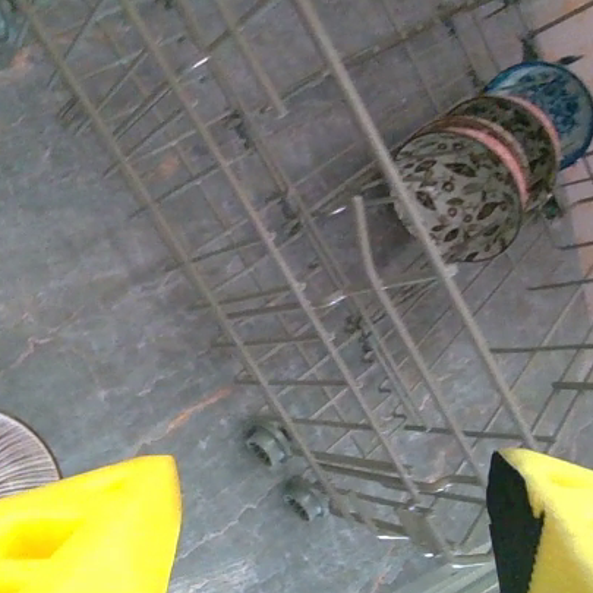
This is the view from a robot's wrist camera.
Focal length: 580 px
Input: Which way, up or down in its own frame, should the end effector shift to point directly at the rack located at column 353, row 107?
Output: Shift up.
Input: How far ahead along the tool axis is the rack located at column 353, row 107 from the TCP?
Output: It's 14.0 centimeters.
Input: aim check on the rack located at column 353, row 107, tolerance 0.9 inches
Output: no
